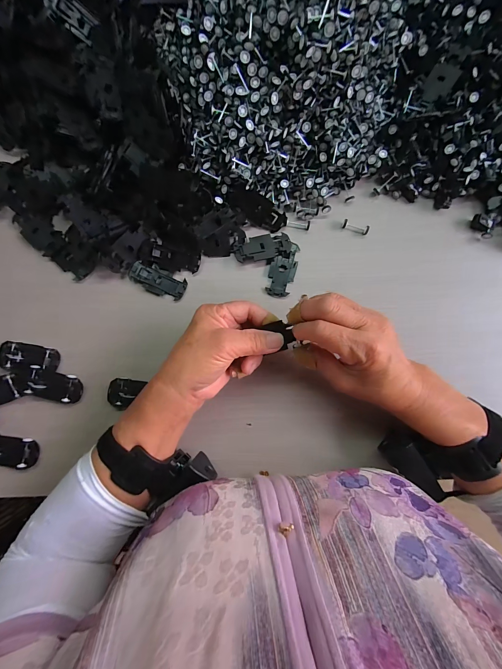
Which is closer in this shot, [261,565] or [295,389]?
[261,565]

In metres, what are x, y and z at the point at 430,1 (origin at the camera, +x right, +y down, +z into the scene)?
(0.206, -0.383, 0.316)

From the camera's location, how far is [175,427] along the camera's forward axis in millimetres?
250

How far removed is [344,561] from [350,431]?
14.3cm

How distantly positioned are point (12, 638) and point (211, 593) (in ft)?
0.44

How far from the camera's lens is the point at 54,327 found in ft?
1.01

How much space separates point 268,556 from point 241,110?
0.37 metres

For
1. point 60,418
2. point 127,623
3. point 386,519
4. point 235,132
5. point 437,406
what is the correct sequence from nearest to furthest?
point 127,623 → point 386,519 → point 437,406 → point 235,132 → point 60,418

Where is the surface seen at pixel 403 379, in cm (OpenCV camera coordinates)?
(12.7, 3.7, 22.9)

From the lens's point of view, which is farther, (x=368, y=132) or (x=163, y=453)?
(x=368, y=132)

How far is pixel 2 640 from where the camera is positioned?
0.17 metres

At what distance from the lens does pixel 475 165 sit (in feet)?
0.98

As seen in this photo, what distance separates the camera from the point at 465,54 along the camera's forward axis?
29.7 centimetres

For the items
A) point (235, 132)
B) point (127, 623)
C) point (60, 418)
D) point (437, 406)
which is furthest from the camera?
point (60, 418)

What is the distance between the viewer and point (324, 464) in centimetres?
30.0

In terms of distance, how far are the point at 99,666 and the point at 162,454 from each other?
5.05 inches

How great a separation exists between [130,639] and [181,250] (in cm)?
30.6

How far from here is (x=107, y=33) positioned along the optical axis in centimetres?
30.4

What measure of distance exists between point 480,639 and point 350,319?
186 mm

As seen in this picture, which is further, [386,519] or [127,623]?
[386,519]

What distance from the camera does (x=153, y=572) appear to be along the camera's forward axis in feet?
0.58

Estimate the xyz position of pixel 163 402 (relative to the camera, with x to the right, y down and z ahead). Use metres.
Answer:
(-0.074, 0.058, 0.235)

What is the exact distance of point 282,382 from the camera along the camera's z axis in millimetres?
310
